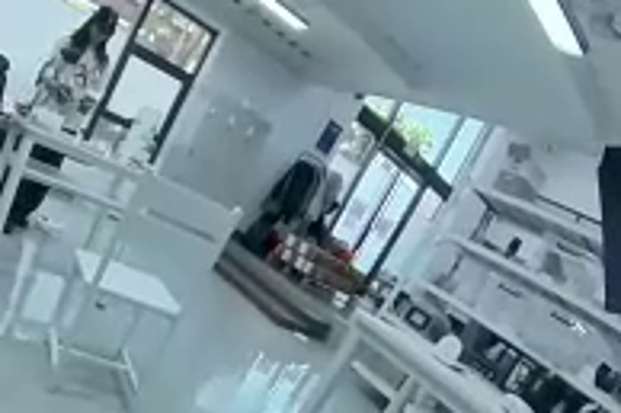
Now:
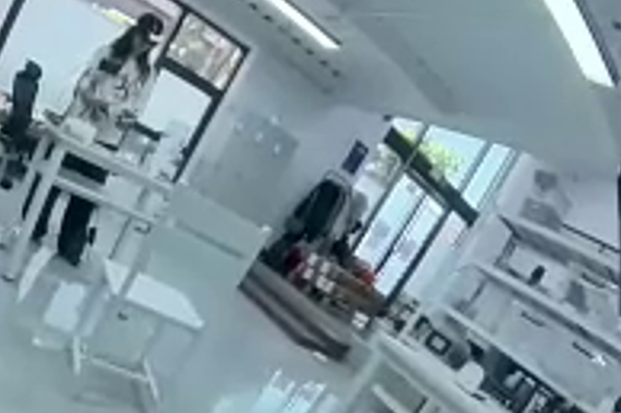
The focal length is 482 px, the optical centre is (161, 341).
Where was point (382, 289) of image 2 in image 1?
[361, 267]
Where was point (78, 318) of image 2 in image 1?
[55, 310]
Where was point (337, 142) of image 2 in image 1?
[310, 122]
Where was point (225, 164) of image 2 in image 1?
[198, 149]
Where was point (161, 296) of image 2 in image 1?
[136, 283]
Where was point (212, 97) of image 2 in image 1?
[183, 82]
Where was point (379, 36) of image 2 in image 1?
[346, 14]
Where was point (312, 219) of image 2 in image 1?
[288, 200]
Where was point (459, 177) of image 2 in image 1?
[433, 153]
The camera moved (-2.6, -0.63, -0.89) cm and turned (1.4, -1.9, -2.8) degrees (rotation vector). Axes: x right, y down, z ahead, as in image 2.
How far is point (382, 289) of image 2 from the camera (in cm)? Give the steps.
Match in image 1: (361, 267)
Lens distortion: too large to triangulate
Estimated depth ≈ 493.2 cm
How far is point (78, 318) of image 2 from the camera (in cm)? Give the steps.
Match in image 1: (55, 310)
Lens distortion: small
Without the rotation = (55, 310) rotated by (-1.4, 1.9, 2.8) degrees = (73, 317)
Disparity in x = 73 - 78 = -5 px, too small to triangulate
Estimated depth ≈ 240.5 cm
